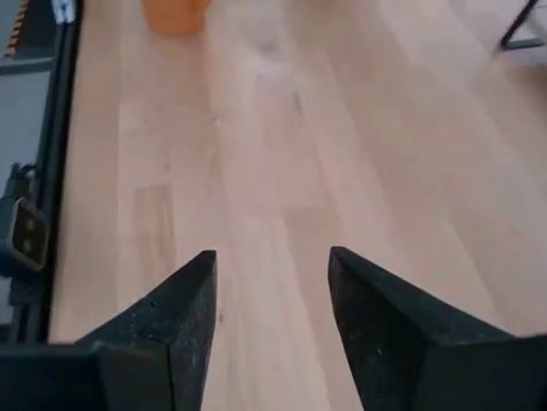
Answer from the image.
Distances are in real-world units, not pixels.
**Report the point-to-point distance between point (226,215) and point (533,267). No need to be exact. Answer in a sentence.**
I'd say 25 cm.

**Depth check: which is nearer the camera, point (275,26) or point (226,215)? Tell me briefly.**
Closer: point (226,215)

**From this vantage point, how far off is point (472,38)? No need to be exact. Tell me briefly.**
46 cm.

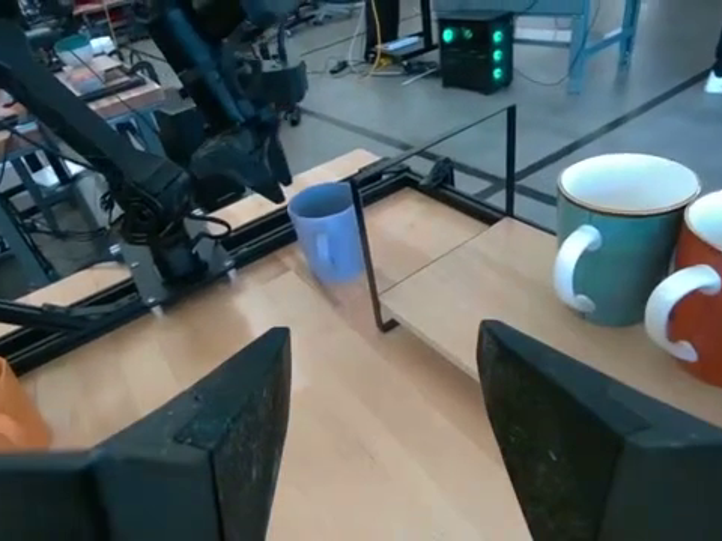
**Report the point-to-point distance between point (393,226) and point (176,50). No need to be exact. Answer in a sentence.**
I'd say 36 cm.

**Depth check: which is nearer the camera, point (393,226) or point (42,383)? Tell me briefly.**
Closer: point (42,383)

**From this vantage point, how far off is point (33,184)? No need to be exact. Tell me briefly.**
268 cm.

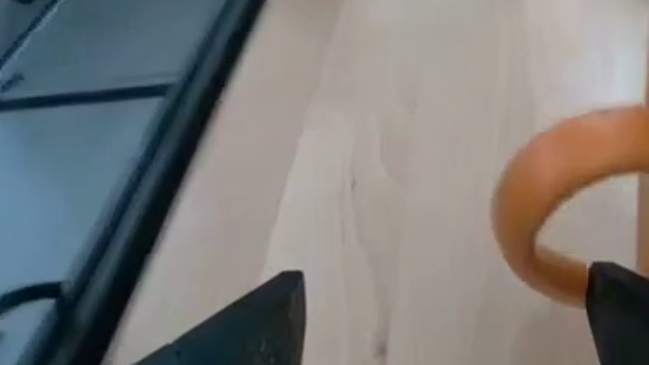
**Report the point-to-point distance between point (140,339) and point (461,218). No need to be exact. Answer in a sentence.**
I'd say 11 cm.

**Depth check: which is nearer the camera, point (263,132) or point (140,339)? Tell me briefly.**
Closer: point (140,339)

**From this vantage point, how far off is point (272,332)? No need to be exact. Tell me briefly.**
9 cm.

